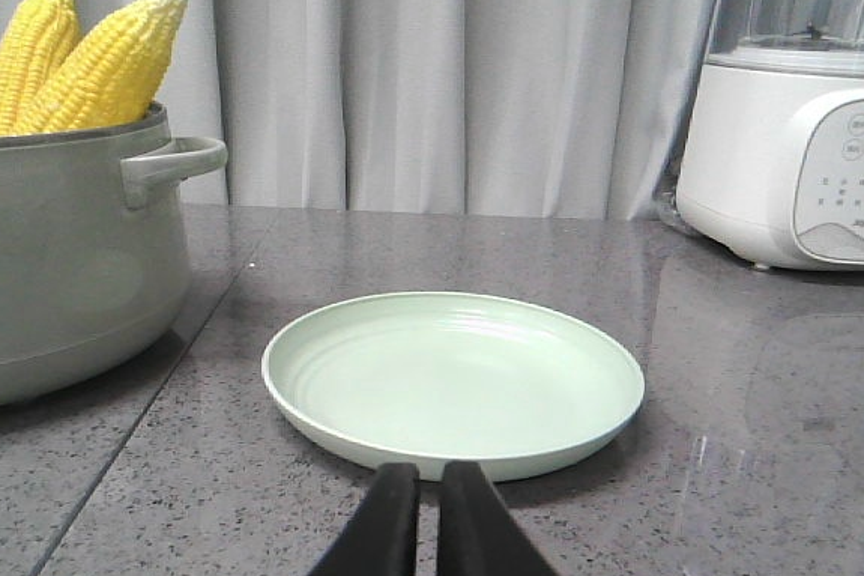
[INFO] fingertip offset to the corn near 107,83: Left by 161 mm, up by 50 mm and forward by 303 mm
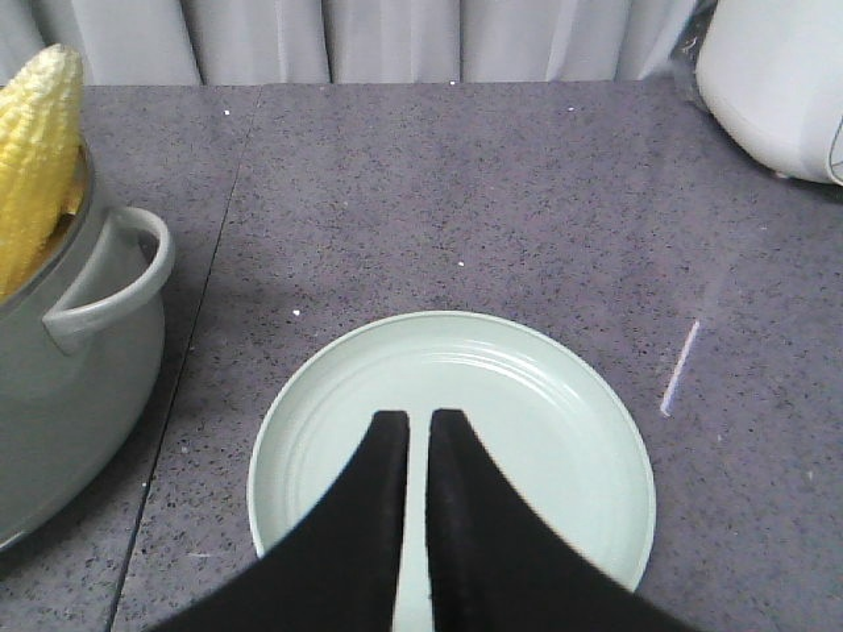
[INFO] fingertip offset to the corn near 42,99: Left by 143 mm, up by 50 mm and forward by 164 mm
